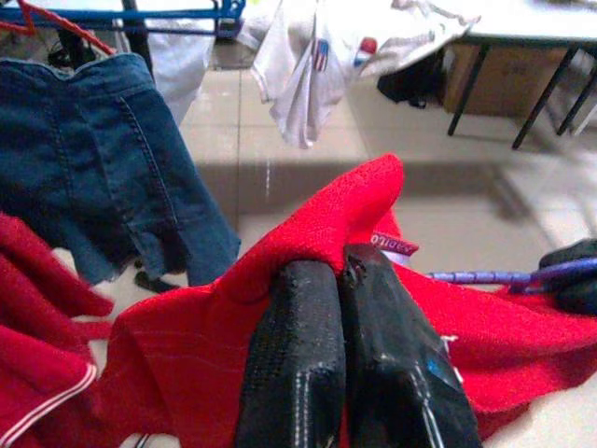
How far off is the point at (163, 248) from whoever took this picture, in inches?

Roughly 21.1 in.

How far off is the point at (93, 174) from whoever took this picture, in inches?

Roughly 18.9 in.

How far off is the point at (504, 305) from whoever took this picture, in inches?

Roughly 5.2 in.

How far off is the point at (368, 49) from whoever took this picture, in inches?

Roughly 25.7 in.

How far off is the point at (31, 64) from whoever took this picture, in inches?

Roughly 15.9 in.

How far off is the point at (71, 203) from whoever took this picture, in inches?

Roughly 19.1 in.

